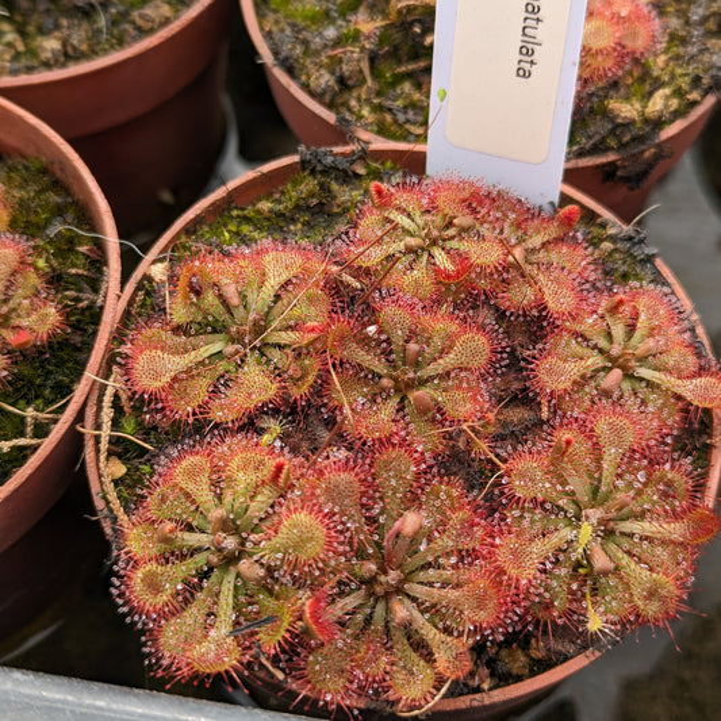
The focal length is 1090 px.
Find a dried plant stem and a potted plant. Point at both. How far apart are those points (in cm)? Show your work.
Dried plant stem: at (104, 452), depth ≈ 15.7 cm
Potted plant: at (399, 438), depth ≈ 15.1 cm
Gap across the image ≈ 4.2 cm
Depth gap = 15.7 − 15.1 = 0.6 cm
Straight-line distance = √(gap across the image² + depth gap²) = √(4.2² + 0.6²) = 4.2 cm
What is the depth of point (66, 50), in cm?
19.8
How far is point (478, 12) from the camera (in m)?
0.157
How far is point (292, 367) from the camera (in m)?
0.155
